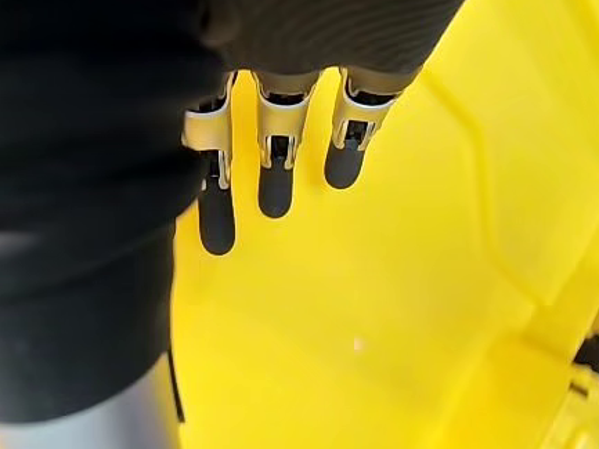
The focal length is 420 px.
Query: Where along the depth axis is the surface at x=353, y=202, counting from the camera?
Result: Around 0.201 m.
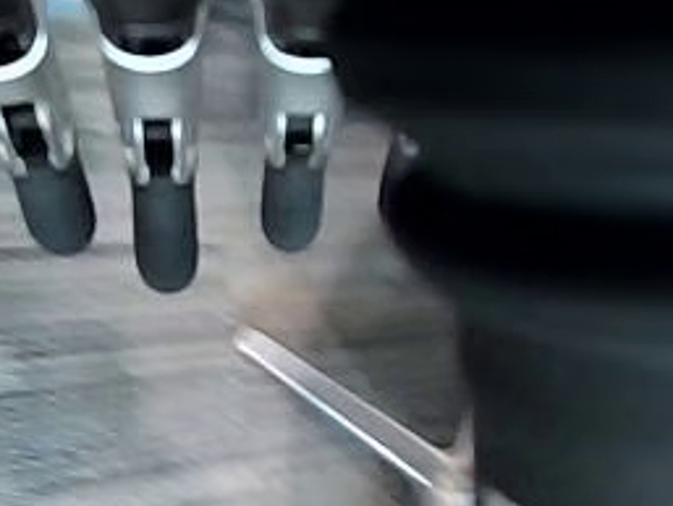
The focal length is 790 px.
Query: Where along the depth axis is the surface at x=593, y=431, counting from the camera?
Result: Around 0.059 m.
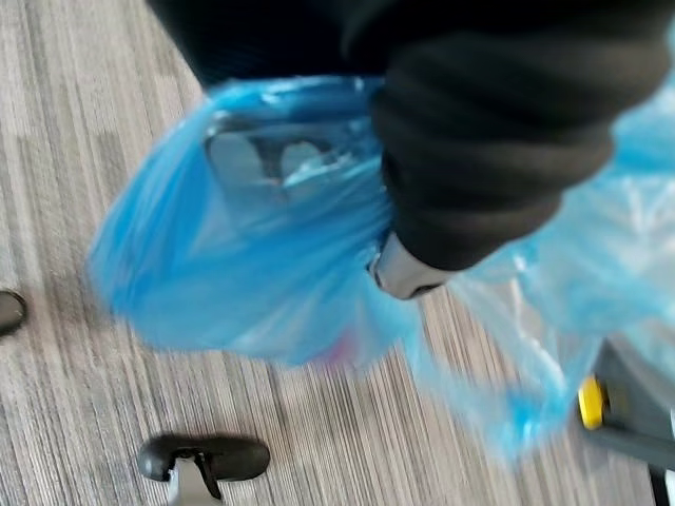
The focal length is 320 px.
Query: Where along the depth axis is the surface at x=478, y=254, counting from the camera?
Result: Around 0.070 m.
